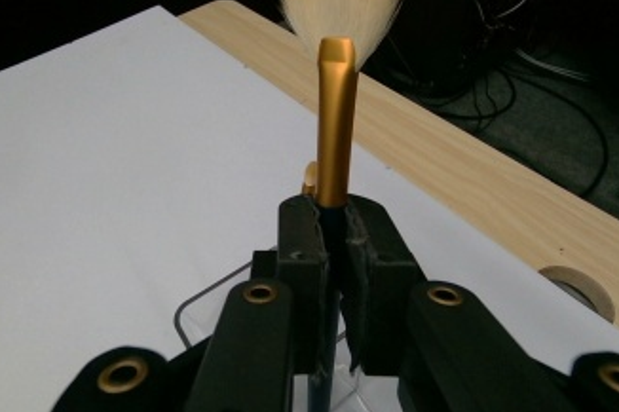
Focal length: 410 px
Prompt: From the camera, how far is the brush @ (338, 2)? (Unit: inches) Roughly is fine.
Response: The brush @ (338, 2) sits about 3in away.

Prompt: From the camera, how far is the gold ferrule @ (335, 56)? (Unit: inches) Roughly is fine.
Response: About 3in from the camera.

